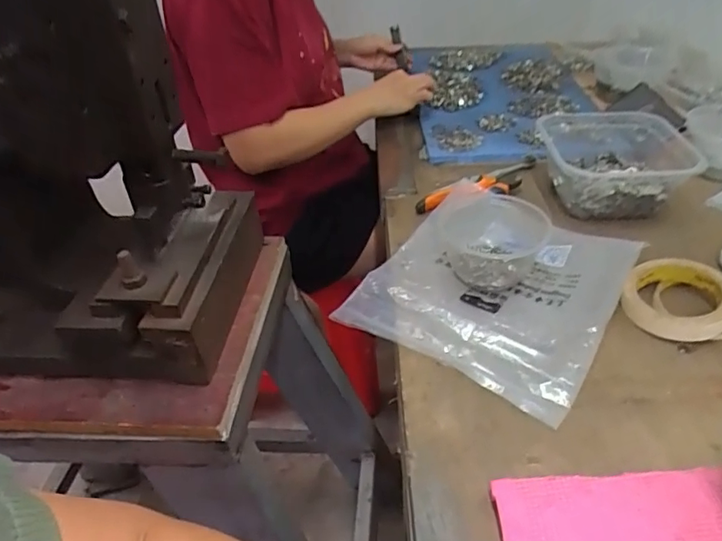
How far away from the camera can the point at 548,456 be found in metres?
0.41

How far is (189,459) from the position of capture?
527 millimetres

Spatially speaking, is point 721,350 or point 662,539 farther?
point 721,350

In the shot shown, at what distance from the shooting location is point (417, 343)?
50.2 cm

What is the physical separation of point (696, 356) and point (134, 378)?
0.53 m

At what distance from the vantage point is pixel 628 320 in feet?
1.65

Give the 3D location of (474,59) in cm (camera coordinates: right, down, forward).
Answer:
(23.1, -42.6, 106.9)

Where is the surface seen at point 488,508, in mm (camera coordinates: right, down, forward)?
(91, 168, 374)

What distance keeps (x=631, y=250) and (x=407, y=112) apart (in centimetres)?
43.0

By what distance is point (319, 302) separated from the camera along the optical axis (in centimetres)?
106.9

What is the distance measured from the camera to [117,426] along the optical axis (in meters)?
0.50

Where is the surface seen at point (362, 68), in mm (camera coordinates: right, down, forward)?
(5, -392, 1042)

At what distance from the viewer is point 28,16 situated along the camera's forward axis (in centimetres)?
35.7

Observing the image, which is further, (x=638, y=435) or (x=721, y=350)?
(x=721, y=350)

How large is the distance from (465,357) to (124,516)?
0.957 feet

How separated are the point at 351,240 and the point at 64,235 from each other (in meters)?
0.63

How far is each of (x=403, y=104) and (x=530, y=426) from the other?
55.4 cm

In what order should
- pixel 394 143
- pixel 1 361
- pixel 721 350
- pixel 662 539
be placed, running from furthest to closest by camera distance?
pixel 394 143 → pixel 1 361 → pixel 721 350 → pixel 662 539

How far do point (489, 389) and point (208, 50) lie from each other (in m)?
0.62

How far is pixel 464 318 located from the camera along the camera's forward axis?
524mm

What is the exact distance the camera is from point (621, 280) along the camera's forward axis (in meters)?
0.53

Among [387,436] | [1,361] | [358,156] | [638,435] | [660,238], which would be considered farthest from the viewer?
[387,436]

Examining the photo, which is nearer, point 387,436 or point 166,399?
point 166,399
